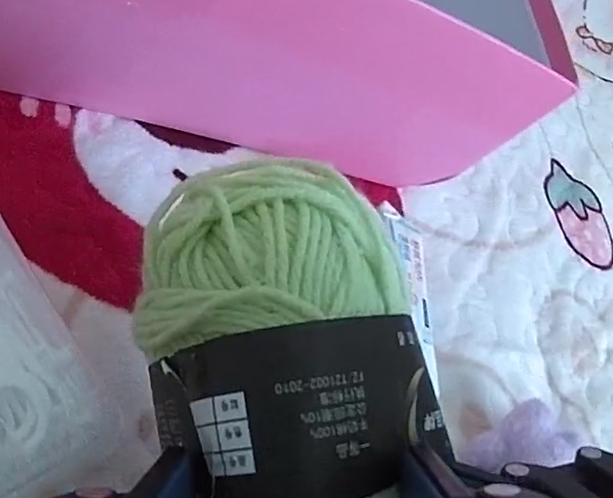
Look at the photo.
Question: From the camera's point of view, which is nearer: the green yarn ball seen at column 265, row 257 or the open pink box seen at column 198, row 19?
a: the open pink box b: the green yarn ball
Answer: b

Question: Estimate the distance from the camera to the printed blanket seen at column 599, row 313.
a: 39.0 cm b: 61.3 cm
Answer: a

Question: Tell me the distance from the camera to pixel column 196, row 62.
a: 118.1 cm b: 69.6 cm c: 24.2 cm d: 41.1 cm
Answer: c

Question: Which one is closer to the lens, pixel column 317, row 244 or pixel column 381, row 96, in this image?
a: pixel column 317, row 244 b: pixel column 381, row 96
Answer: a

Question: What is the distance between the camera and pixel column 523, row 175?
a: 28.1 cm b: 41.0 cm
Answer: b

Question: Which one is closer to the lens, pixel column 326, row 483 or pixel column 564, row 44, in this image?
a: pixel column 326, row 483 b: pixel column 564, row 44
Answer: a

